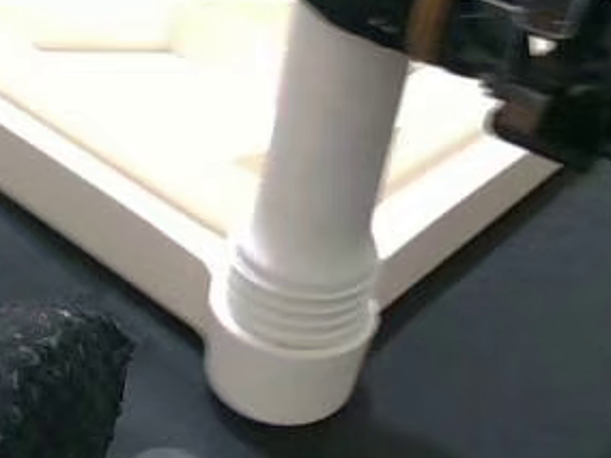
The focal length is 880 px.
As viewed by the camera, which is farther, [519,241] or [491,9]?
[519,241]

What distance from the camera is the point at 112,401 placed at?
96mm

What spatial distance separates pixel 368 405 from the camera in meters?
0.302

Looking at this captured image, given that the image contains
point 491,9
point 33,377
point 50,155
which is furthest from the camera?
point 50,155

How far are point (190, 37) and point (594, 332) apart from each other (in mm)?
266

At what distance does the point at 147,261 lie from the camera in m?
0.326

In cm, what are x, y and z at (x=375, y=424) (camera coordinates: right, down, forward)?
(2.4, 6.7, 29.5)

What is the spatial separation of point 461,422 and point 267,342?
0.081 meters

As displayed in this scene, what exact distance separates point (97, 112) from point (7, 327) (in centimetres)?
32.3

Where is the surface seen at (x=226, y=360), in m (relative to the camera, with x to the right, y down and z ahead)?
(-0.025, 0.042, 0.280)

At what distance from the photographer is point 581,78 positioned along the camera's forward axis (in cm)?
19.4

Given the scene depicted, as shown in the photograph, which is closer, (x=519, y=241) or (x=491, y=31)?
(x=491, y=31)

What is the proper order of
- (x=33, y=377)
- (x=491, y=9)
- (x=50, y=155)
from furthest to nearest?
(x=50, y=155) > (x=491, y=9) > (x=33, y=377)

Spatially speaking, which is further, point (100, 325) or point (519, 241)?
point (519, 241)

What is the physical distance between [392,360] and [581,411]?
7.2cm

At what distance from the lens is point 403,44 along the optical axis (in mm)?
207

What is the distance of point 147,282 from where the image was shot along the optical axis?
329mm

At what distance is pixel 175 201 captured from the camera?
36.3 centimetres

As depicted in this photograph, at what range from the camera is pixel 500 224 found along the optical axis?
420mm

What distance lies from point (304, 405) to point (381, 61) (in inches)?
4.63

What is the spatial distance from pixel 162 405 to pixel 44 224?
0.112 m

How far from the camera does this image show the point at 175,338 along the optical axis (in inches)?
12.40

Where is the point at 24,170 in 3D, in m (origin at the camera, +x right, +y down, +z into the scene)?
(-0.114, -0.023, 0.359)
